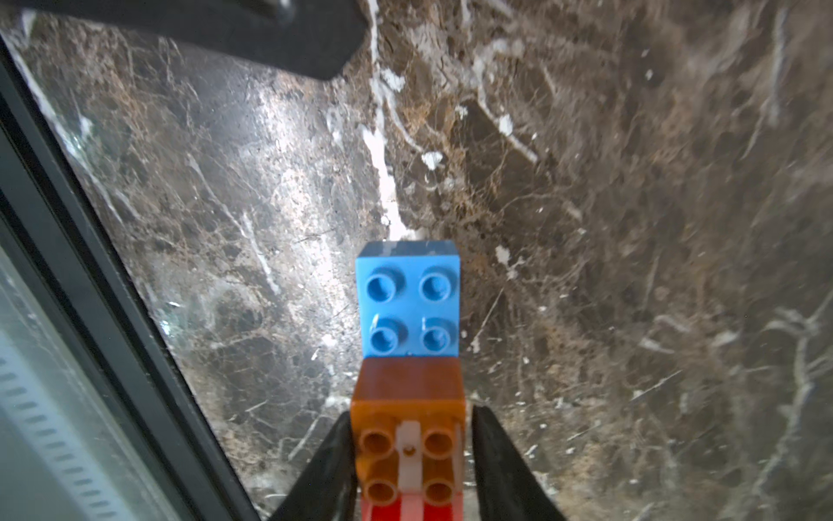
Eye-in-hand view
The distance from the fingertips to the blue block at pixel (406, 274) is 5 cm.
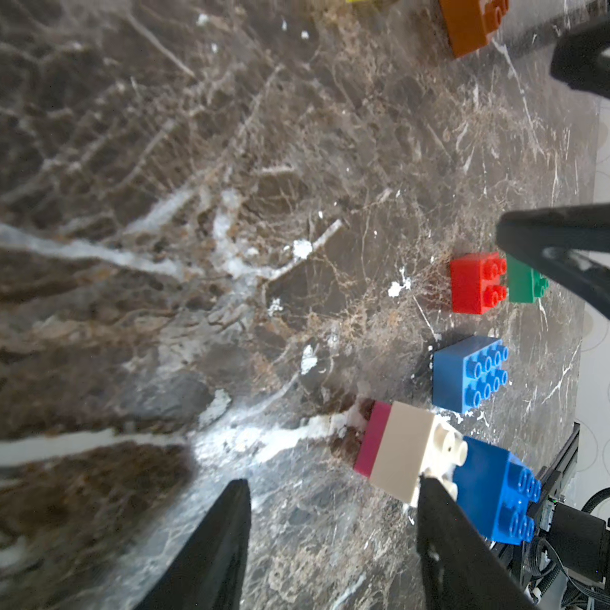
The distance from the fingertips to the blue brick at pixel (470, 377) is 13 cm.
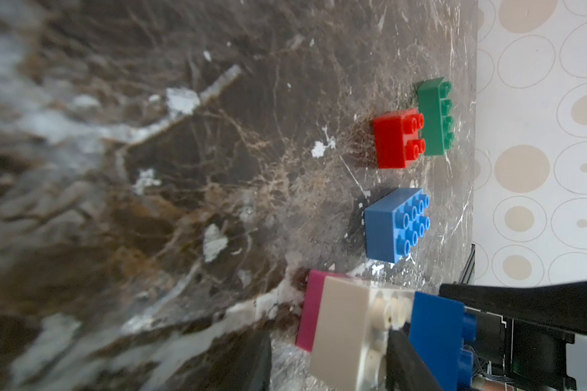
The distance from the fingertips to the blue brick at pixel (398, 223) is 8 cm.
